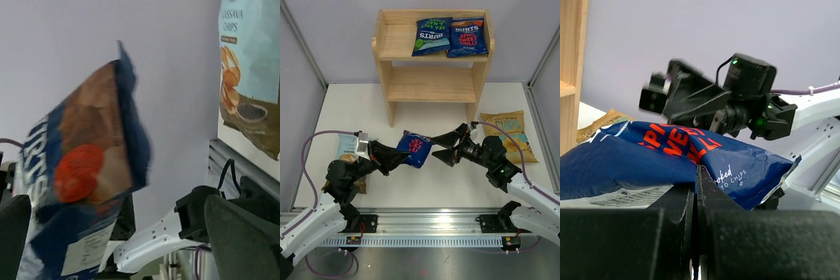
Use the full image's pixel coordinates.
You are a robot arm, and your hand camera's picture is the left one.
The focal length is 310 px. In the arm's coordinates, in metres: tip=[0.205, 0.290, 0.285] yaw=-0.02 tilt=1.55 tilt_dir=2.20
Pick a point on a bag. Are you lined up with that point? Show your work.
Bag: pixel (86, 203)
Spot straight below the gripper: (116, 199)
Gap right in the image ≈ 0.006 m (as if seen from straight overhead; perspective puts the point's pixel left of the landing spot)
Gap up in the image ≈ -0.001 m
Image right, in the arm's axes = (cos(yaw), sin(yaw)) = (cos(-0.02), sin(-0.02)) = (1.000, -0.020)
Image up, in the arm's axes = (-sin(yaw), cos(yaw)) = (0.020, 1.000)
Move = gap right × image right + gap up × image up = 0.006 × (1.000, -0.020) + (-0.001) × (0.020, 1.000) = (0.006, -0.001) m
New position = tip + move = (0.205, 0.290) + (0.006, -0.001) = (0.211, 0.289) m
Distance to move = √(0.006² + (-0.001)²) = 0.006 m
Lined up (within 0.02 m)? 0.006 < 0.02, so yes
